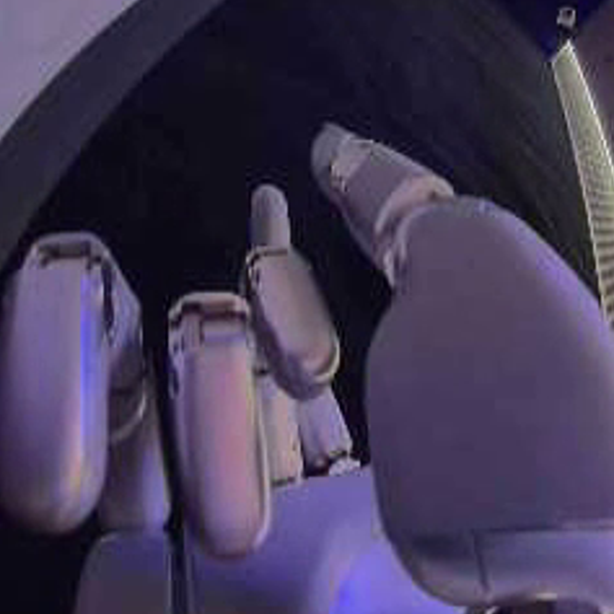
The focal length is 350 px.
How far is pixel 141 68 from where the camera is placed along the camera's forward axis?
289 mm

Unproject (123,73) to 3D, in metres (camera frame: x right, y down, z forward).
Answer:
(-0.173, -0.163, 0.268)

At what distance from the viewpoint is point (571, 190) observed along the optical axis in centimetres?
185.9

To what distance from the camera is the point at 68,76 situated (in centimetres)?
19.9

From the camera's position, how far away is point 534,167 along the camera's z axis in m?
1.615

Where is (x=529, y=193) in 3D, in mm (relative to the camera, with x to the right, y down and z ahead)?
(1126, -457, 1486)

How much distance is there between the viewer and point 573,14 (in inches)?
84.22

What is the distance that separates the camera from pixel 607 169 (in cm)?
173.7

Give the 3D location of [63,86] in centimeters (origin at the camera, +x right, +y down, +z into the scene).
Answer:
(-17.9, -11.9, 19.8)

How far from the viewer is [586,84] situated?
204.7 cm

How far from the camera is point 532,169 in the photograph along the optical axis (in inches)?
62.10

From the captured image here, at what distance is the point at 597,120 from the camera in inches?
74.23
